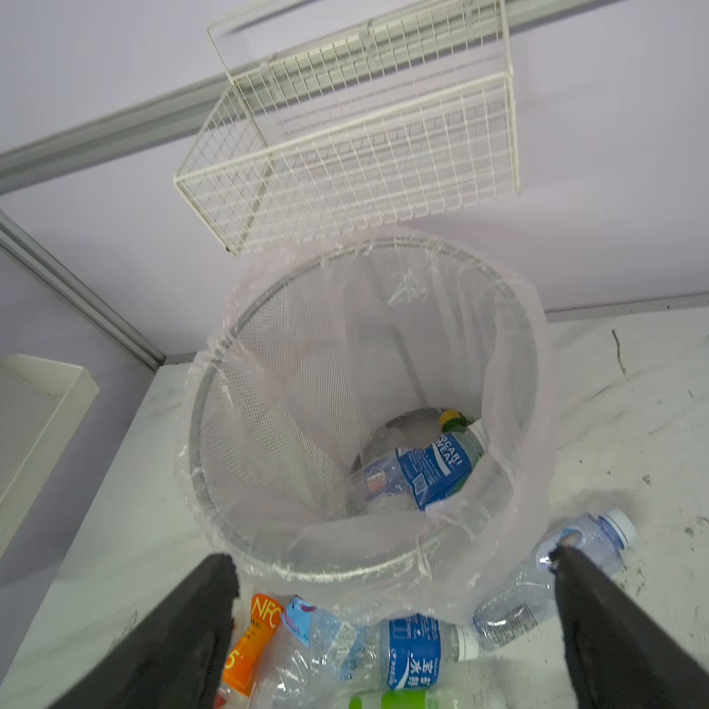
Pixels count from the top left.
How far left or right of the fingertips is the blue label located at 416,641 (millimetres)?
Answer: 28 millimetres to the right
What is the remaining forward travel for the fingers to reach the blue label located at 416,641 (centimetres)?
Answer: 14.8 centimetres
